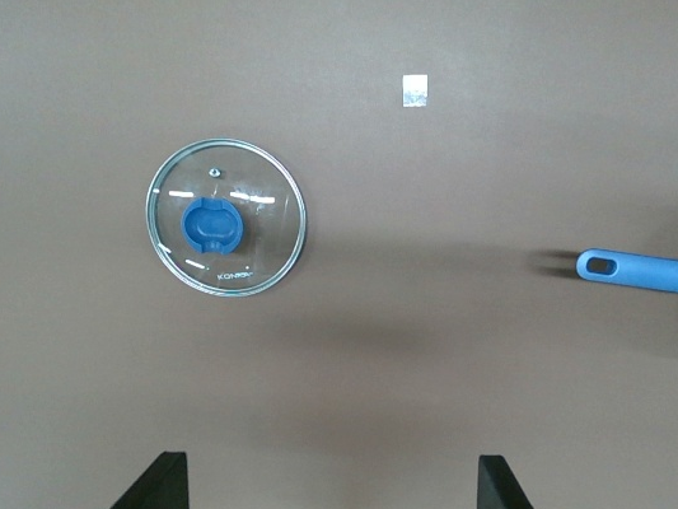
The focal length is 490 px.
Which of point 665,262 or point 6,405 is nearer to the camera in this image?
point 665,262

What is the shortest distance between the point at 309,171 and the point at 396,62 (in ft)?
0.460

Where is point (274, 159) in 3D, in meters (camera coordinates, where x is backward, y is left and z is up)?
(-0.527, 0.067, 0.099)

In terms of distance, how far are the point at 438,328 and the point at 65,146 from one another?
1.472 ft

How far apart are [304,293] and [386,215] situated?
12.6 cm

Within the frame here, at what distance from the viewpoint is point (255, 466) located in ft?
1.980

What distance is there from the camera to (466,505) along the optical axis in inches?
23.47

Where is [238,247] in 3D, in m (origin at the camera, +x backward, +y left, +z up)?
(-0.549, 0.110, 0.007)

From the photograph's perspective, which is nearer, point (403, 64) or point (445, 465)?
point (403, 64)

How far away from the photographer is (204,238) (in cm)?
50.0

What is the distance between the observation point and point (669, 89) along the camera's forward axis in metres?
0.491

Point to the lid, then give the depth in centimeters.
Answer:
[224, 216], 50.1 centimeters

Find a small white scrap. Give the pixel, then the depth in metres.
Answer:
(417, 90), 0.507 metres

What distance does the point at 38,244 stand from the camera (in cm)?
56.4

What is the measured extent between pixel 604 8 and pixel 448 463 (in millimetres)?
527

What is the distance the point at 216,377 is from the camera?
1.915 ft

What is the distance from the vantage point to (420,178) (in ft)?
1.721

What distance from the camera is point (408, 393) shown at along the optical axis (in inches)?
22.56

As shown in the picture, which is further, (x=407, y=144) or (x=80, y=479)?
(x=80, y=479)
